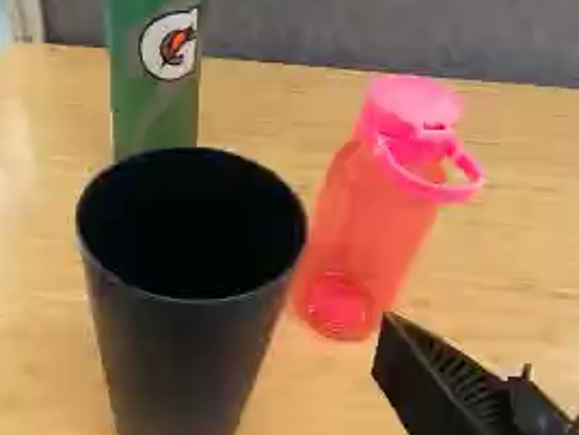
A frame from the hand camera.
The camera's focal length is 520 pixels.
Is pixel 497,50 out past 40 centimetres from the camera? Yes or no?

Yes.

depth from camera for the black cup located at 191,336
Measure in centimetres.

~18.2 centimetres.

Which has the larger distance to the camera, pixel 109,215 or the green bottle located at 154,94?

The green bottle located at 154,94.

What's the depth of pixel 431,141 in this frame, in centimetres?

~27.3 centimetres.

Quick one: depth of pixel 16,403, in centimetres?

~28.7 centimetres.

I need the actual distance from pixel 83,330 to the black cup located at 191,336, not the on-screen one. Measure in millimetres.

~189 millimetres.

